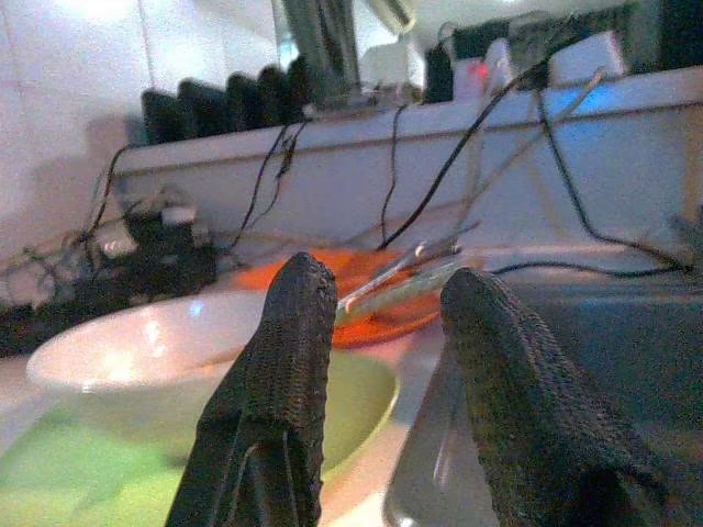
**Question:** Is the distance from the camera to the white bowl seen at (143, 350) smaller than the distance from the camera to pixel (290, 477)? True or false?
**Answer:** false

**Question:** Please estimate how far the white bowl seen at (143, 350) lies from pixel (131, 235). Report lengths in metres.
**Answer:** 0.418 m

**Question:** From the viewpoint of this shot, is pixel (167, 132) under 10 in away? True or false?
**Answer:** false

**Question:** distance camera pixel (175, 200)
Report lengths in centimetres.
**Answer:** 73.8 cm

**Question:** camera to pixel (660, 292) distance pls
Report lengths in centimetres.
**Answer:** 46.5 cm

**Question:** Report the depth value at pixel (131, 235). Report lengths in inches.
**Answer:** 25.2 in

